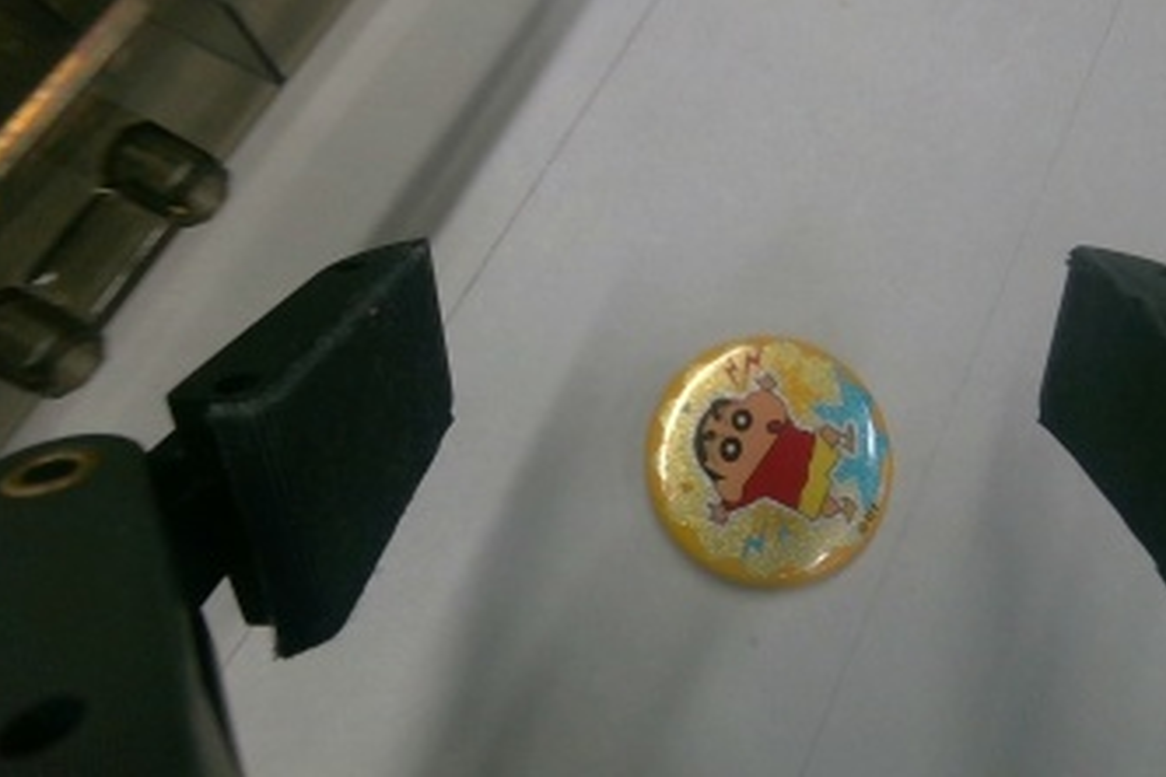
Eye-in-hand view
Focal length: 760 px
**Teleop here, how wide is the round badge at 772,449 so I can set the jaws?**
4.3 centimeters

